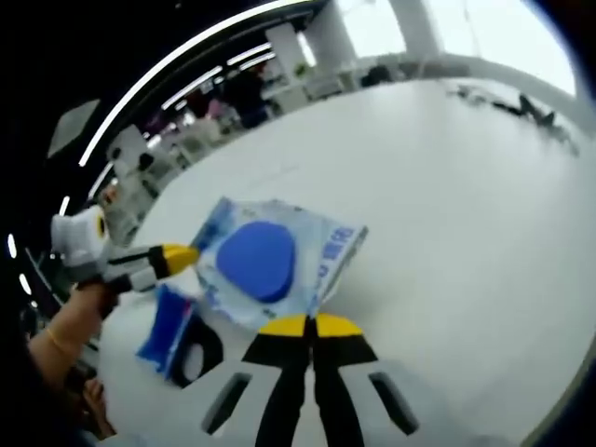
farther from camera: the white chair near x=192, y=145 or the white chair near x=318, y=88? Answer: It would be the white chair near x=318, y=88.
